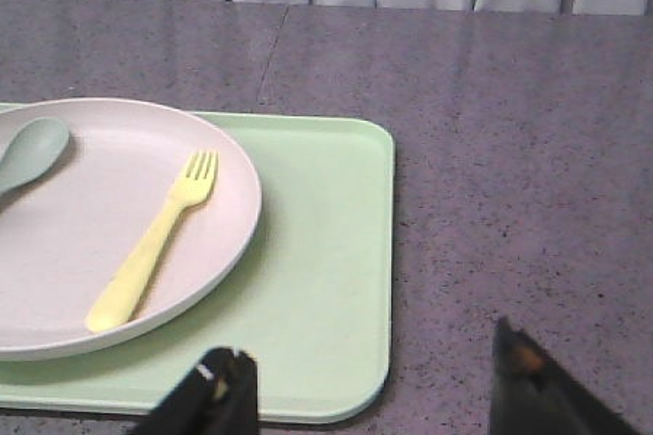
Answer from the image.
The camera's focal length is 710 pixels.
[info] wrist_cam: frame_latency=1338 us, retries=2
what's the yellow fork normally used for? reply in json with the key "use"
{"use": "picking up and eating food"}

Tell me how far into the scene the tray at (325, 287) sits, measured from the camera. [cm] Number only.
40.8

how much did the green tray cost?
can't tell from the photo

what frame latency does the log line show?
the log shows a frame latency of 1338 us.

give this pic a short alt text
pastel plate and cutlery on a tray

